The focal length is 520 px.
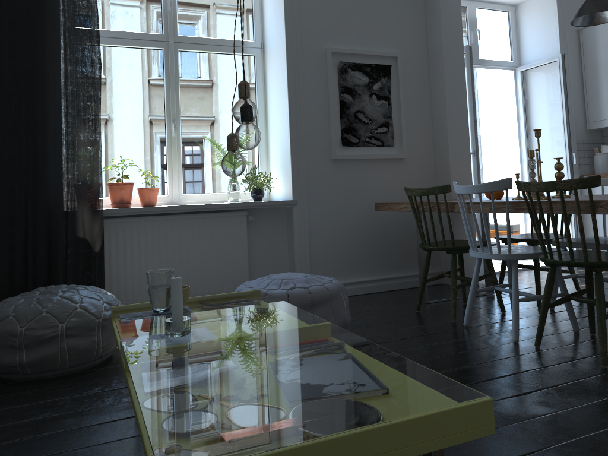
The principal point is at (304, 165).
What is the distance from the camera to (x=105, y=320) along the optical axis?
2563 mm

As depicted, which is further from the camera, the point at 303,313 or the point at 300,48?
the point at 303,313

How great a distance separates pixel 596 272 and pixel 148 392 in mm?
8183

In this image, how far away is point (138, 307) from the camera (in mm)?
7629

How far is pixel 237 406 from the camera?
880cm

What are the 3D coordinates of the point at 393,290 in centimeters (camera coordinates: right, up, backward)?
(72, -101, -424)

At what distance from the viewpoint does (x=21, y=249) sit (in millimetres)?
3125

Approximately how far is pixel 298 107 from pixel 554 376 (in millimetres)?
2520

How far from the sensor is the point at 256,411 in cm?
879

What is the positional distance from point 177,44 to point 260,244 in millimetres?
1727

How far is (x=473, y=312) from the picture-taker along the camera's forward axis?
3.37 meters

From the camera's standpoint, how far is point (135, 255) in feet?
11.6

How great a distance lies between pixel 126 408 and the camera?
203 centimetres

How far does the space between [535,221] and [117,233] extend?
2558 mm

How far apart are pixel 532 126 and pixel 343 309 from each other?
1519 centimetres

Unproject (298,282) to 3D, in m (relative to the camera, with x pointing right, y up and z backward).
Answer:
(-0.02, -0.57, -2.57)

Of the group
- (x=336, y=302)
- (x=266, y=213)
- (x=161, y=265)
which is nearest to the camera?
(x=336, y=302)

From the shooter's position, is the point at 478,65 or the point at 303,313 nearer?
the point at 478,65

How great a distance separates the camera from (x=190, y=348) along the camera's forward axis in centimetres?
825

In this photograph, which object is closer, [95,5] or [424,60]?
[95,5]

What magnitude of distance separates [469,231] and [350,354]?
5.36 m

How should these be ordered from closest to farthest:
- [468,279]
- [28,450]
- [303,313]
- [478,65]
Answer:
[28,450]
[468,279]
[478,65]
[303,313]

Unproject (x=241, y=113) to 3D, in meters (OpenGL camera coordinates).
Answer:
(-0.18, 0.15, -1.48)
